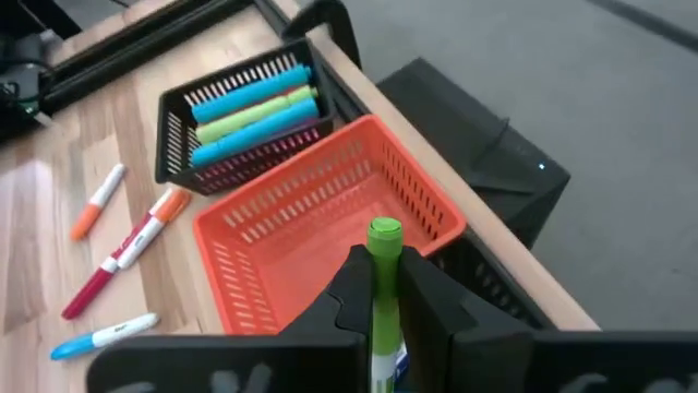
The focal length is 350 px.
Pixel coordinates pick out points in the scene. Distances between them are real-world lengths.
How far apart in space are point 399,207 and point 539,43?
5.138ft

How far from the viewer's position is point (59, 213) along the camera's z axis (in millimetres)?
367

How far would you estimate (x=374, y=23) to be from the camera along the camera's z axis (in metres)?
1.775

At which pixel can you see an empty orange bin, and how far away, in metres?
(326, 236), 0.280 metres

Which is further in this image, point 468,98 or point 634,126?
point 634,126

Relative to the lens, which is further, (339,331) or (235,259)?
(235,259)

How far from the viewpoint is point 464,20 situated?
1644 mm

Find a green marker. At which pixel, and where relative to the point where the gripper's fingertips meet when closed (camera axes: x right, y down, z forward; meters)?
(383,286), offset (-0.001, 0.006, -0.010)

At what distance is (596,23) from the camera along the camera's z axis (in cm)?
146.0

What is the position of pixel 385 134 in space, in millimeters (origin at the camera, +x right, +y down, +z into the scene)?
(25, -44, 248)

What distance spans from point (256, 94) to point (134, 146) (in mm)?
167

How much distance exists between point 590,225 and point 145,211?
1181 mm

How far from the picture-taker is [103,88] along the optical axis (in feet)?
1.529

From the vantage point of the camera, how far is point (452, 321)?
6.2 centimetres

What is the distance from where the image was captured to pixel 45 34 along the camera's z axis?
55.3cm

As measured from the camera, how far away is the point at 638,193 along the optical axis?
108.1cm

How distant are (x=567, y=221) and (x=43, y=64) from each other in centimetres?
128.0

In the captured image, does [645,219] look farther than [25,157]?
Yes

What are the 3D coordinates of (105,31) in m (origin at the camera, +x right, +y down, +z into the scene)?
(-0.381, -0.259, 0.544)
